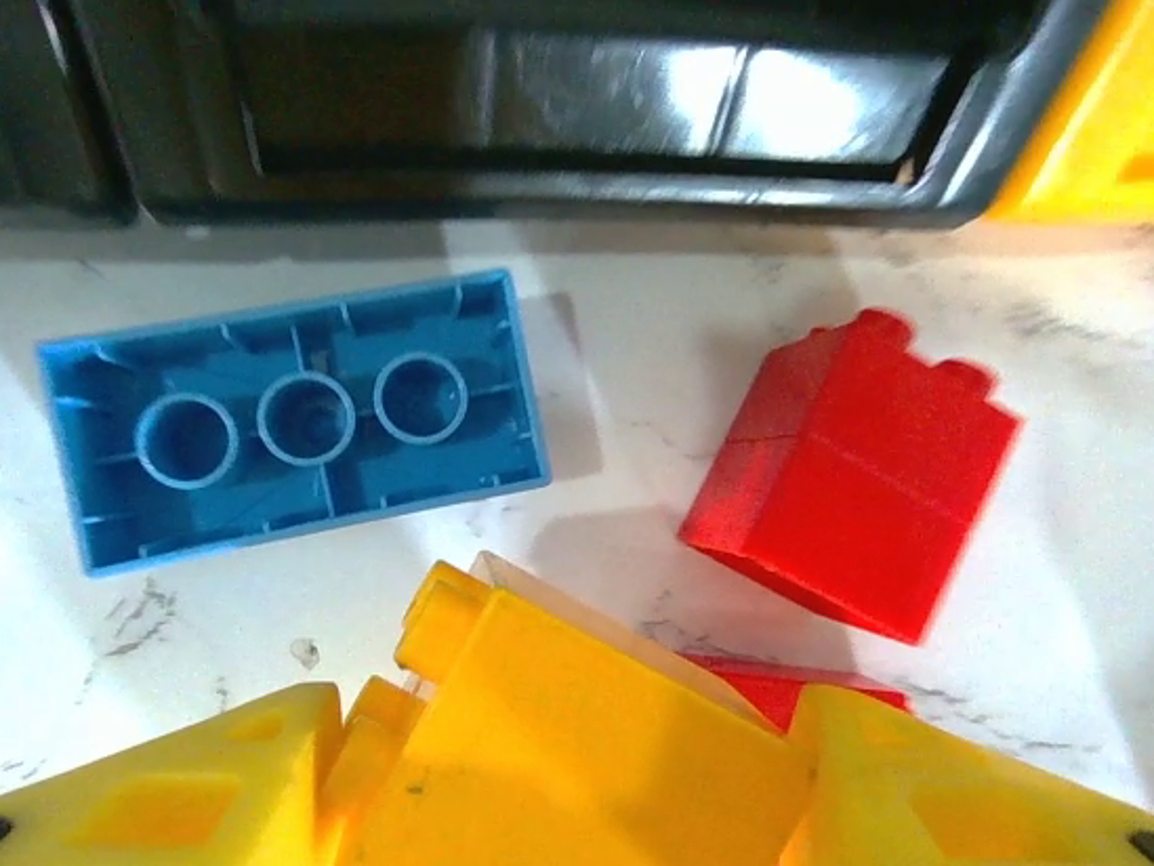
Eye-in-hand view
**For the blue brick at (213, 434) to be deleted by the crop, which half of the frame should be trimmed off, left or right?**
left

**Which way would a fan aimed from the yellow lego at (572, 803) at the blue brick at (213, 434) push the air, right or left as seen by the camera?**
left

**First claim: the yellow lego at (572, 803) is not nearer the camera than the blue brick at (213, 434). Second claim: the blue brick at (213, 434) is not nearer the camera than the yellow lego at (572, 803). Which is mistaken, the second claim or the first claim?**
the first claim

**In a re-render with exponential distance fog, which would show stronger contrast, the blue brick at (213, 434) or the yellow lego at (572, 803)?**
the yellow lego

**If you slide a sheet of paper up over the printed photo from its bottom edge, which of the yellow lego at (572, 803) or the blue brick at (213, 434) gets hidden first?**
the yellow lego

